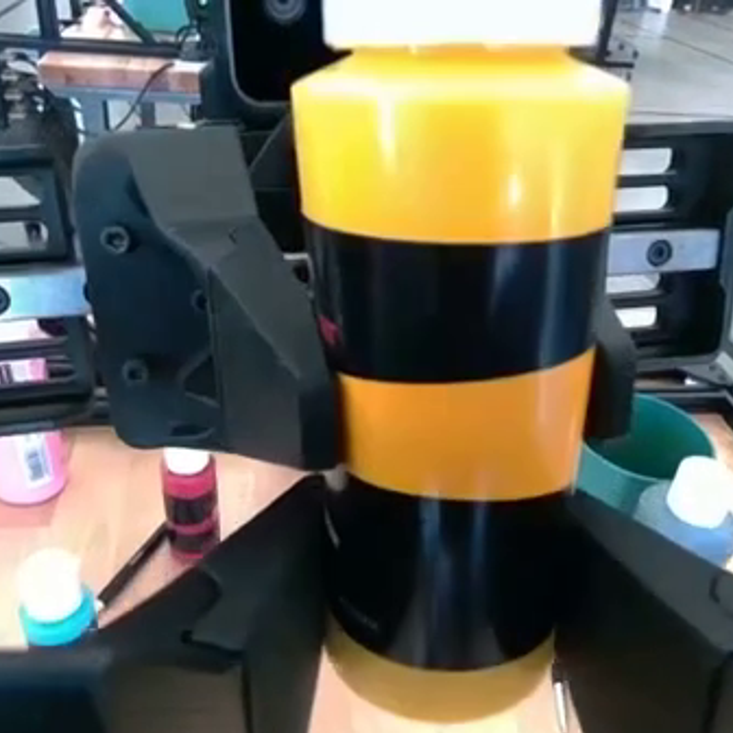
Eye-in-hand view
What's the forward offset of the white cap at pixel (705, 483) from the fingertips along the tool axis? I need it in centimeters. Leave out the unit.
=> 20.2
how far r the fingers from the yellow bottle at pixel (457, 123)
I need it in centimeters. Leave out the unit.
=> 6.3
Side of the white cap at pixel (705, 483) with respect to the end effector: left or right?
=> right
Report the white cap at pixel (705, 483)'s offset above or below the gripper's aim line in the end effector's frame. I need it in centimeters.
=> down: 10.5
